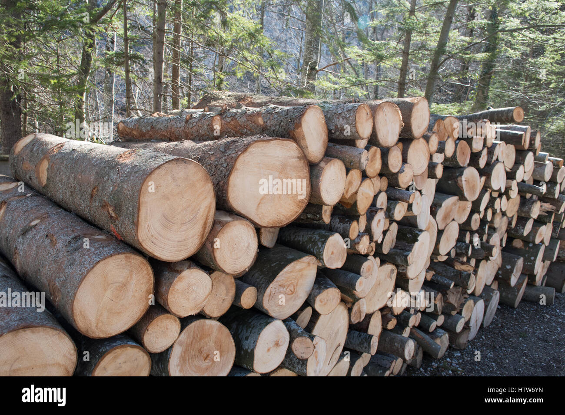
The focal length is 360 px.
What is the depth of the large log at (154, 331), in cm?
196.2
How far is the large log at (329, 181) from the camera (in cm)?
258.2
